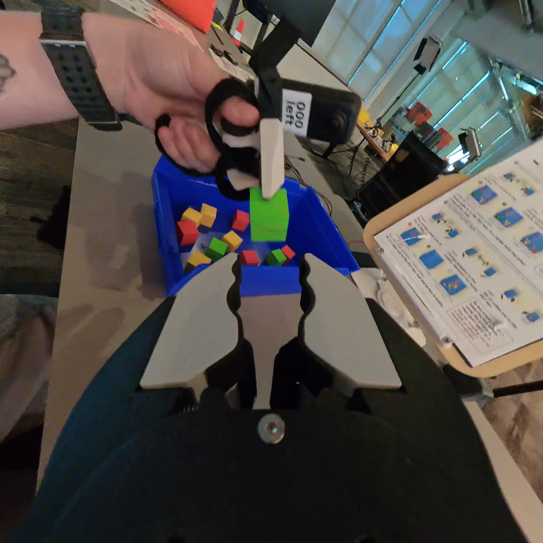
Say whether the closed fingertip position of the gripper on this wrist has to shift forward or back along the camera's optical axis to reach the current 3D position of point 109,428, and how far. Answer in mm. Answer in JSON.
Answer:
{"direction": "back", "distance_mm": 92}

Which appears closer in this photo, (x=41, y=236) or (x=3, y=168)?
(x=41, y=236)

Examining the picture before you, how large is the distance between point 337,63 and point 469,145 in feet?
12.593

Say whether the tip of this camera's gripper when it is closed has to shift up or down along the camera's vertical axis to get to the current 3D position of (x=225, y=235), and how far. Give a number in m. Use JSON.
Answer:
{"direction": "up", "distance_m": 0.050}

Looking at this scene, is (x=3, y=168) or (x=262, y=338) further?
(x=3, y=168)

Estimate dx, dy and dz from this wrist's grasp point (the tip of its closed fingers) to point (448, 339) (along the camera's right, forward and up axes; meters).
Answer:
(0.301, 0.243, -0.124)

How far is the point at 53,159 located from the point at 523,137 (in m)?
7.872

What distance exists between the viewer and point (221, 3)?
3.335 m

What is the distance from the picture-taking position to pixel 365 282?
58.1cm

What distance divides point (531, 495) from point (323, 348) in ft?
2.497

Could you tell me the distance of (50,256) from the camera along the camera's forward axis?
90.2cm

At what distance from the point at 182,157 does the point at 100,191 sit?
0.204m

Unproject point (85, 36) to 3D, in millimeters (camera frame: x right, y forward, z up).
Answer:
(-136, 167, 172)

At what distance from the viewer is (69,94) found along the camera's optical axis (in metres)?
0.186

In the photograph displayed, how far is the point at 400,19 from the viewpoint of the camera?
4.435 m

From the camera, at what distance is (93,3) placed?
2186 mm

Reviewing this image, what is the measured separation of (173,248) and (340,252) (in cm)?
28.2

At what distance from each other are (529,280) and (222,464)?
1.812 feet

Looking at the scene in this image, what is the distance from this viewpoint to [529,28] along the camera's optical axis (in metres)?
3.556

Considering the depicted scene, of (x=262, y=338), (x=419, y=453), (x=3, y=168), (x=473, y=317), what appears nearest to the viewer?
(x=419, y=453)

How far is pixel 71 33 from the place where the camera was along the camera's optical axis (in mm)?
164

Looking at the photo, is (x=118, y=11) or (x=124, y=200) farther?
(x=118, y=11)

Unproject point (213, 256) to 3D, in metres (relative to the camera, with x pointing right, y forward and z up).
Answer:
(-0.090, 0.353, 0.023)

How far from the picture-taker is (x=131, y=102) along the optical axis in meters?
0.195

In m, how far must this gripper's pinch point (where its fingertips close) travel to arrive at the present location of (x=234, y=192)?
0.098

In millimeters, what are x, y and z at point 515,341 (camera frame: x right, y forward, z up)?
(395, 369, -113)

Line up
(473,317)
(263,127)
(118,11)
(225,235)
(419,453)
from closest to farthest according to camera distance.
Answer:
(419,453), (263,127), (225,235), (473,317), (118,11)
